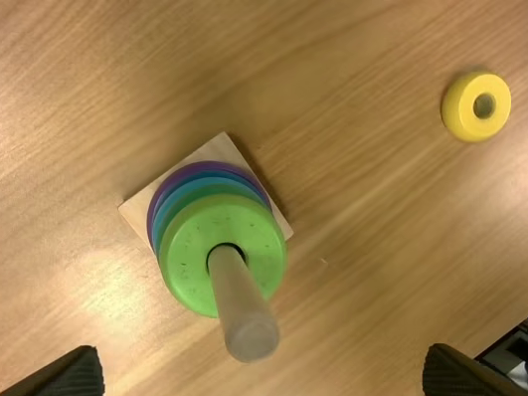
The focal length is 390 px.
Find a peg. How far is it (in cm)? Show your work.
Position in the image: (240, 303)
Edges: (217, 308), (262, 297)
Apparent size = √((262 − 217)² + (308 − 297)²) = 46 px
Real size ≈ 1.3 cm
Depth = focal length × real size / apparent size = 390 × 1.3 / 46 = 11.0 cm
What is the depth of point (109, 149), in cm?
25.1
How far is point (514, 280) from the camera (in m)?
0.34
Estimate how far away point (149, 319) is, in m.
0.28
